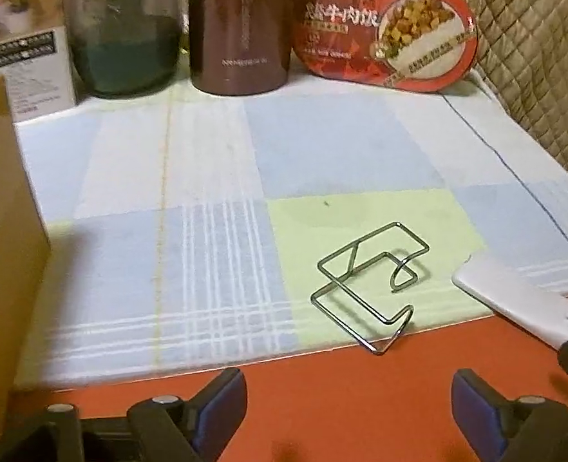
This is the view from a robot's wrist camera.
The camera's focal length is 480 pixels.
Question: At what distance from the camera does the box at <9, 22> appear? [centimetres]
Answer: Estimated at 38.1cm.

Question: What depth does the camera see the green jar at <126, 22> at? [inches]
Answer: Approximately 17.2in.

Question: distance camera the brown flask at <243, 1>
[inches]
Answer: It's 17.0in away.

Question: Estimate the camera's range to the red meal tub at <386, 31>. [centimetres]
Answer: Estimated at 48.6cm.

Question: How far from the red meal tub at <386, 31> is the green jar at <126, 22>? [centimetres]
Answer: I get 27.4cm.

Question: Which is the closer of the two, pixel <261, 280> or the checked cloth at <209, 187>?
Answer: Pixel <261, 280> sits closer.

